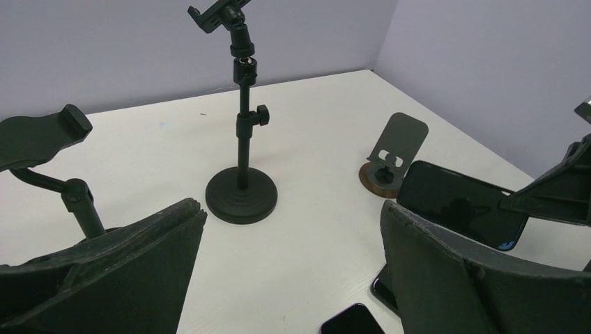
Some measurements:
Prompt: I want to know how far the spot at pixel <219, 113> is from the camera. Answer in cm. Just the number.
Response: 64.2

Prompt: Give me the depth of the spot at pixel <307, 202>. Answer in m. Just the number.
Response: 0.504

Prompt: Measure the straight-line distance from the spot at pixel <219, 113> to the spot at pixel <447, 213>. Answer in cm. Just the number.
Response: 47.5

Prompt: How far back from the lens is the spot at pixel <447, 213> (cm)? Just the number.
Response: 39.6

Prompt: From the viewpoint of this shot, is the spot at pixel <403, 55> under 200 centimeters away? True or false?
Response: True

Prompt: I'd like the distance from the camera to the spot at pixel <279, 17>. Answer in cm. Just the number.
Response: 68.4

